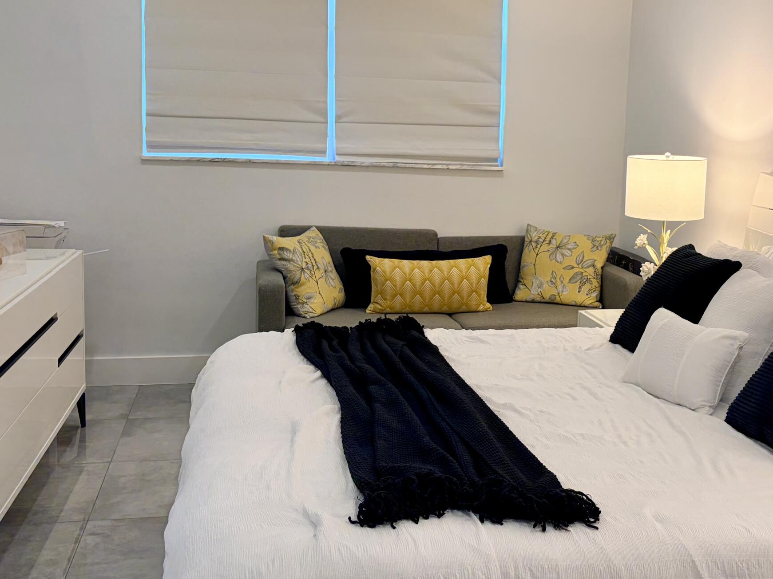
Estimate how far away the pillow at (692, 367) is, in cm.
304.5
